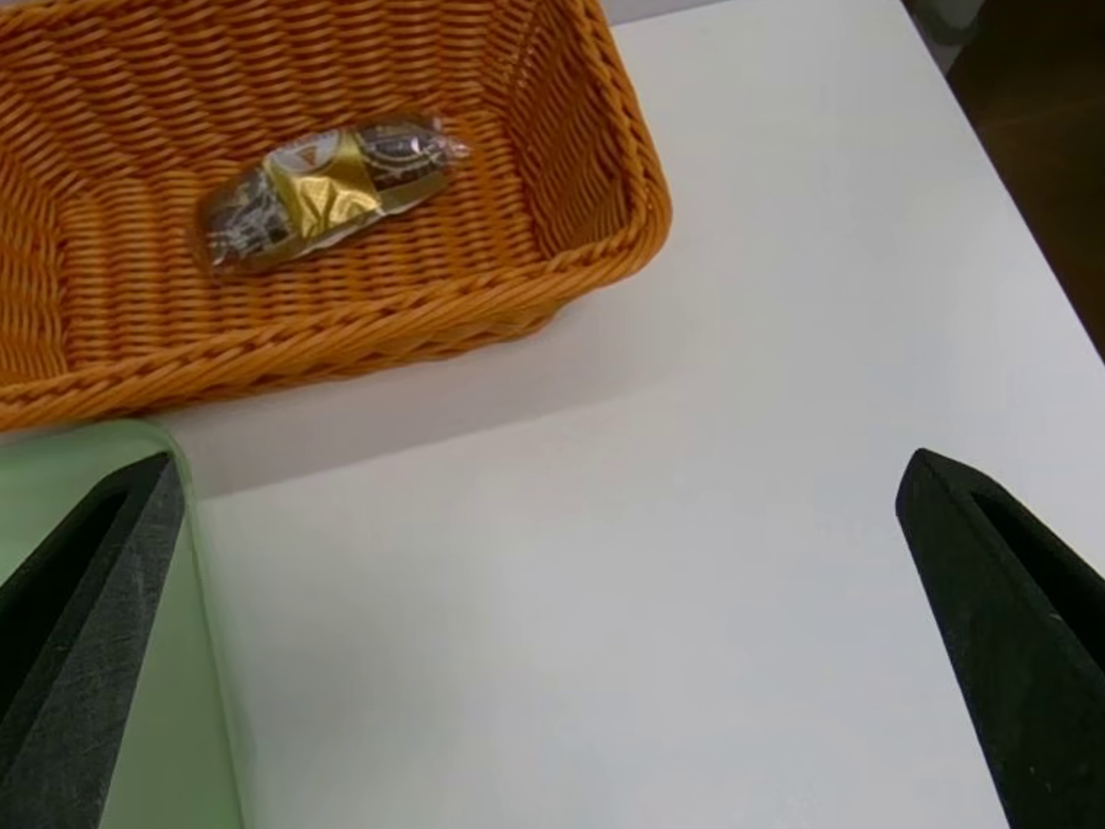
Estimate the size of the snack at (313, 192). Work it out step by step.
Actual size ≈ 12.1 cm
Opposite edges: (200, 239), (448, 137)
Size in pixels = √((448 - 200)² + (239 - 137)²) = 268 px
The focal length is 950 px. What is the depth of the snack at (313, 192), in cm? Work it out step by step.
Depth = focal length · actual size / size in pixels = 950 · 12.1 / 268 = 42.9 cm
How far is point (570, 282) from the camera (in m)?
0.35
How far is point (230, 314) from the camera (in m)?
0.44
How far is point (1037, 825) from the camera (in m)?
0.09
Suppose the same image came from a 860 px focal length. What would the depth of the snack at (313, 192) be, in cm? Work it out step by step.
Depth = focal length · actual size / size in pixels = 860 · 12.1 / 268 = 38.8 cm
